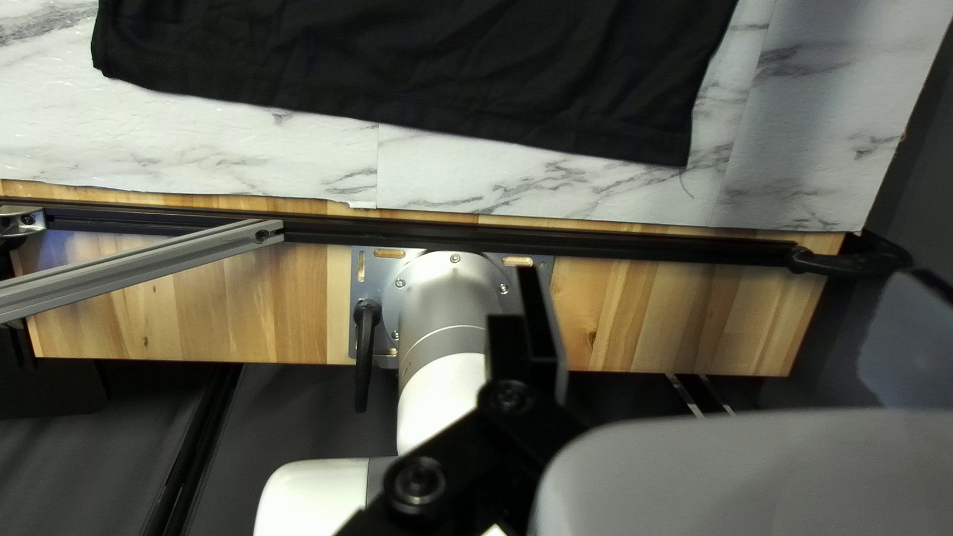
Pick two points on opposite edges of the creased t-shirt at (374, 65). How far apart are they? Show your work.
True size ≈ 47.2 cm
Opposite edges: (95, 65), (707, 65)
Size in pixels = 707 − 95 = 612 px
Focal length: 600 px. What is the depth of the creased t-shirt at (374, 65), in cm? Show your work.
Depth = focal length × true size ÷ size in pixels = 600 × 47.2 ÷ 612 = 46.3 cm
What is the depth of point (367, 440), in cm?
57.9
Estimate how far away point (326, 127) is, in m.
0.488
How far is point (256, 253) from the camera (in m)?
0.540
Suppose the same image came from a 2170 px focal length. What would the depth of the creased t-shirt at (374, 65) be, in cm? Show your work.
Depth = focal length × true size ÷ size in pixels = 2170 × 47.2 ÷ 612 = 167.4 cm
